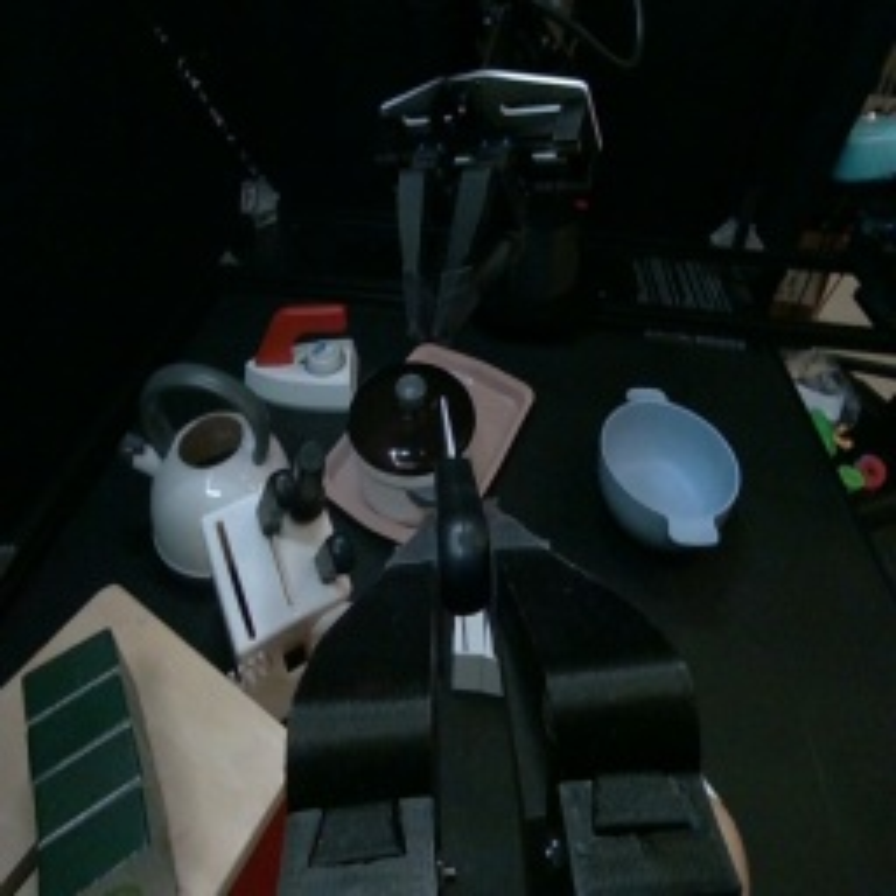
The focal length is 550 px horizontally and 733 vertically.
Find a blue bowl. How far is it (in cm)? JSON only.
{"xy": [666, 467], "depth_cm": 48.6}
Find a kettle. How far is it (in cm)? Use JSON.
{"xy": [208, 474], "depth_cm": 40.8}
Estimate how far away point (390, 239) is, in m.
0.750
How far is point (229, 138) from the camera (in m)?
0.692
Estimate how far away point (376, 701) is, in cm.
7.3
